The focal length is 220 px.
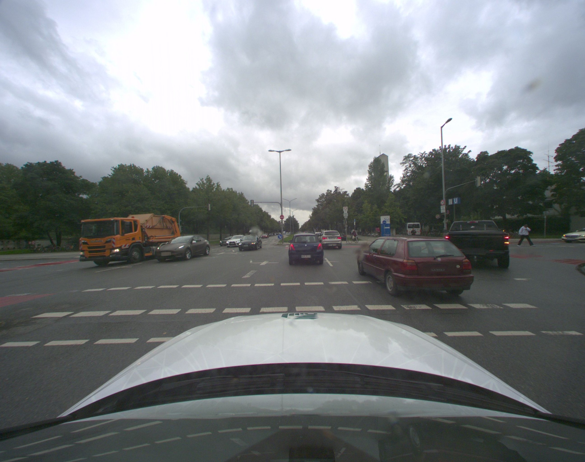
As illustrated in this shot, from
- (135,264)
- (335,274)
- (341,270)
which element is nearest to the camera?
(335,274)

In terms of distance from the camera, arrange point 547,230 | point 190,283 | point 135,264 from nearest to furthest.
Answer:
point 190,283 < point 135,264 < point 547,230

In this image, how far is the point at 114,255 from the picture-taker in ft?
42.6

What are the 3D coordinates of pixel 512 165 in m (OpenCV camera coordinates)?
(28.35, -8.27, 28.78)

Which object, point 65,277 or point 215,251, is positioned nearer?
point 65,277

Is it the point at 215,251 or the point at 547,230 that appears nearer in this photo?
the point at 215,251

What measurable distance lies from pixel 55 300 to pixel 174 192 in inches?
1527

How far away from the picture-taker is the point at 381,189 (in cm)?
5741

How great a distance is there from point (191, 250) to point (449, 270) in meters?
14.3

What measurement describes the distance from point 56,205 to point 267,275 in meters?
41.4

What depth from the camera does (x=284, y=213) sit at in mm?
29735

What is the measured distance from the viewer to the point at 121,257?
515 inches

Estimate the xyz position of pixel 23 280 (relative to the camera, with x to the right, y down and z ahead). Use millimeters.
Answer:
(-11739, 2155, 9397)

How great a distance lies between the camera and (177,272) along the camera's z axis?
9027 millimetres

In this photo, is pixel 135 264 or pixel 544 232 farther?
pixel 544 232

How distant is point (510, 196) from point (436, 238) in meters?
35.4

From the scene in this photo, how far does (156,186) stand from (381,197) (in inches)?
1996

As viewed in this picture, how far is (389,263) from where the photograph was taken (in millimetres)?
5259

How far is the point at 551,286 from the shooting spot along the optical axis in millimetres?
5821

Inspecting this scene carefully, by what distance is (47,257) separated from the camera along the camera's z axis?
2489cm

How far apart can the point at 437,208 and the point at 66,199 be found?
59238 millimetres

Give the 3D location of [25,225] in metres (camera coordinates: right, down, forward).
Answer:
(-38.90, -0.61, 31.38)

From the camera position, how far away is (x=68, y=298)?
5536 mm
